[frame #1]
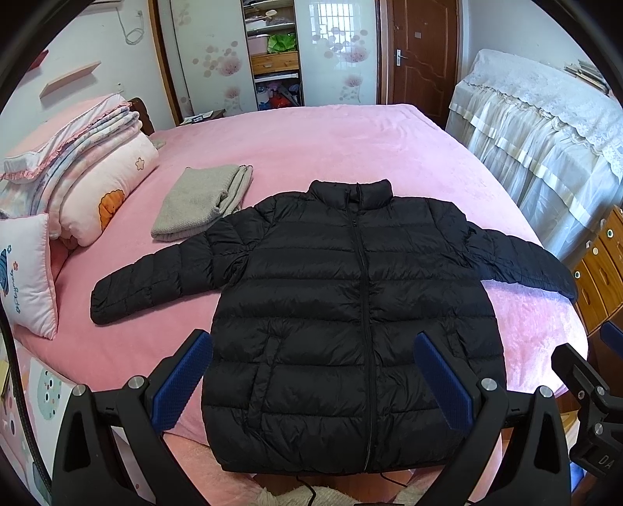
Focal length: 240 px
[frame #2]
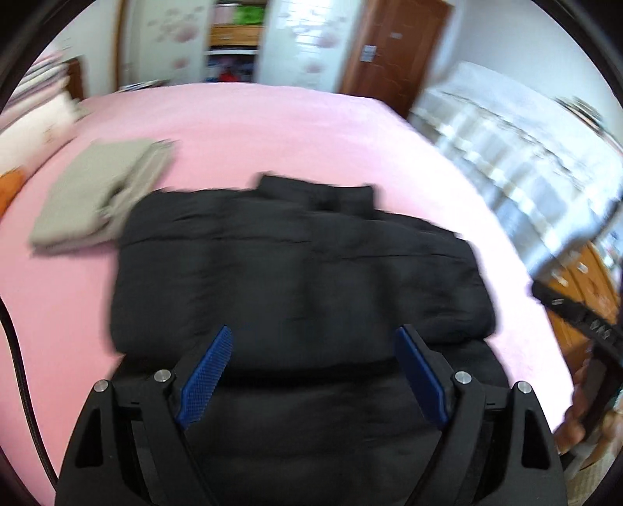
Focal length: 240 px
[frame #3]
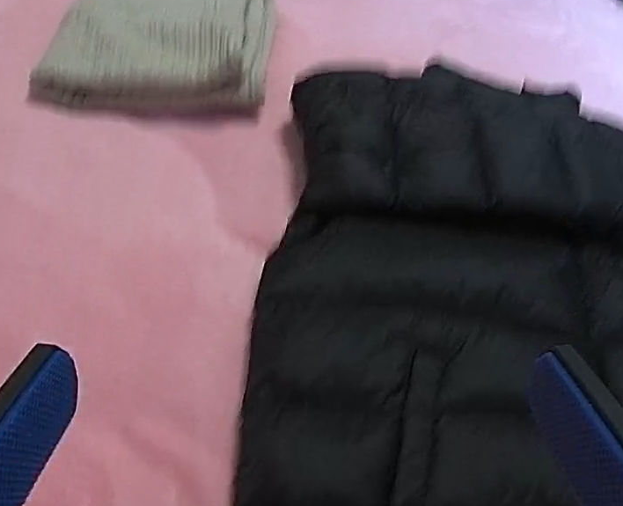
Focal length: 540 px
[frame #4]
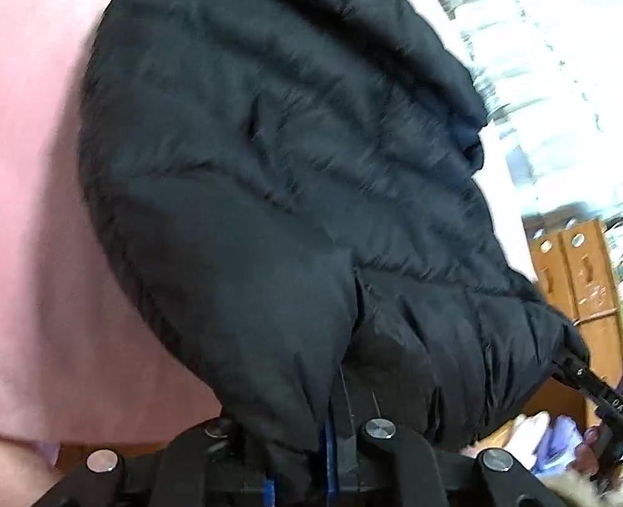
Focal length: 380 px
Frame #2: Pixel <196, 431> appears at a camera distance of 13.9 centimetres.
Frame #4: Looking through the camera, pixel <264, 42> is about 21.6 centimetres away.
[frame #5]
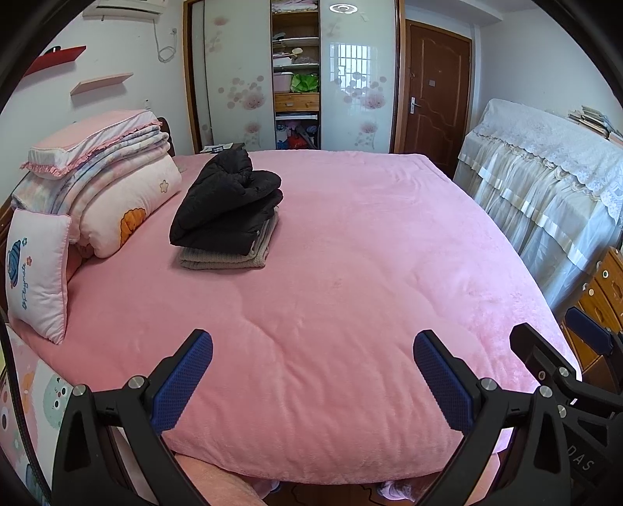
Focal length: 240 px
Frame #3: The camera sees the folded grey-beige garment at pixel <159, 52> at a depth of 53.9 centimetres.
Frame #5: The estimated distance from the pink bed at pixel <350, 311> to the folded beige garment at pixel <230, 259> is 34.6 centimetres.
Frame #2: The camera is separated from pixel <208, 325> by 17.2 centimetres.
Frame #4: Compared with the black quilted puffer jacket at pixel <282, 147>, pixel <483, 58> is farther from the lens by 120.5 centimetres.
